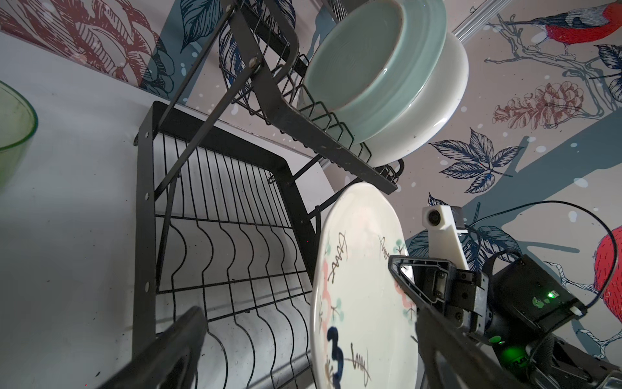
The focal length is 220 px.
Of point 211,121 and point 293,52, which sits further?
point 211,121

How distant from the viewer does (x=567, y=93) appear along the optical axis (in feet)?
1.775

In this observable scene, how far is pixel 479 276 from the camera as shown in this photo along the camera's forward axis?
0.250m

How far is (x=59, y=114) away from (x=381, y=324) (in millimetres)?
441

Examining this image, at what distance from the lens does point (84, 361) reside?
0.607ft

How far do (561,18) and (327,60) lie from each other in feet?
2.426

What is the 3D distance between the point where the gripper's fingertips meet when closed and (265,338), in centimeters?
26.4

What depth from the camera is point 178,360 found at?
0.078 m

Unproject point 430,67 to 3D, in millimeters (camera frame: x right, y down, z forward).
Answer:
(107, -102, 194)

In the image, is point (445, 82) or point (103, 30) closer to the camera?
point (445, 82)

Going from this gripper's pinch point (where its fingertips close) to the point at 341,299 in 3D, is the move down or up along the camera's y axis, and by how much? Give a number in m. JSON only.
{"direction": "down", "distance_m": 0.020}

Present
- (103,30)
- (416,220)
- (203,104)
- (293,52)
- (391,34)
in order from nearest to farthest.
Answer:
(293,52), (391,34), (103,30), (203,104), (416,220)

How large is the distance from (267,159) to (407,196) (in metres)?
0.502

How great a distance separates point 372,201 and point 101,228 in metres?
0.299

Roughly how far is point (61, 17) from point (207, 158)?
270mm

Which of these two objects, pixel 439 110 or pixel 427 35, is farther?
pixel 439 110

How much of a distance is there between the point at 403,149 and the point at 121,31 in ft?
1.588

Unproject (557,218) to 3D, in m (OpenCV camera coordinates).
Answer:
(0.603, 0.065, 0.531)

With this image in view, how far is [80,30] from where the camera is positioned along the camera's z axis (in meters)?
0.343

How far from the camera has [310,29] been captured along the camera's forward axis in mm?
515

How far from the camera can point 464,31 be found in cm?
68.3

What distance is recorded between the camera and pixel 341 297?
0.153 metres

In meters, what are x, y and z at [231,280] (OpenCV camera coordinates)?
(-0.111, 0.122, 0.313)

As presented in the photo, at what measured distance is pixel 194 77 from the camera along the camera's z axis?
47.6cm

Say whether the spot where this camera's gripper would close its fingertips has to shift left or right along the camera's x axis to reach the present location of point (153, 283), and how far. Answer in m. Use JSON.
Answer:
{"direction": "left", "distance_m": 0.137}

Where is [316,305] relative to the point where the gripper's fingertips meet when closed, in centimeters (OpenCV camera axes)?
(0.5, 1.0, 3.0)

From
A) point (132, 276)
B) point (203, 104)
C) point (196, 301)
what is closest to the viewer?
point (132, 276)
